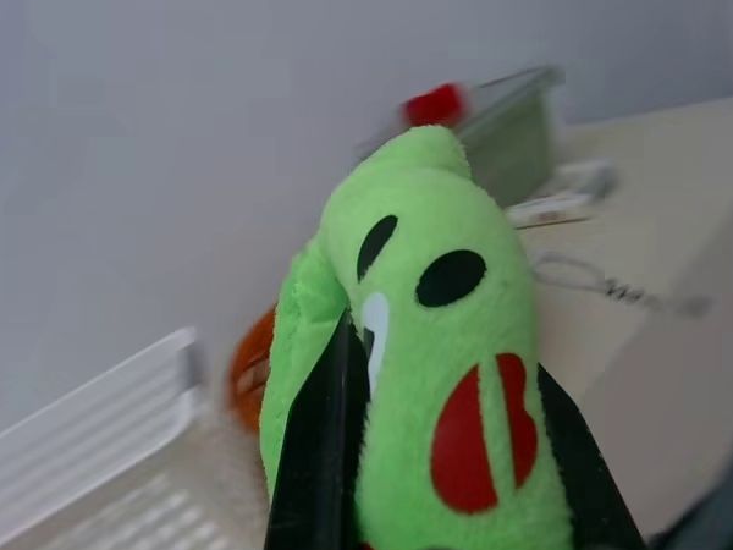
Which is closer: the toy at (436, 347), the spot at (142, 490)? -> the toy at (436, 347)
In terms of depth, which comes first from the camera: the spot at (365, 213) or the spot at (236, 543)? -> the spot at (365, 213)
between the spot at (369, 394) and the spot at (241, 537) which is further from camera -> the spot at (241, 537)
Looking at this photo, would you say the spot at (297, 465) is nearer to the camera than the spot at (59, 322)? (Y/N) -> Y
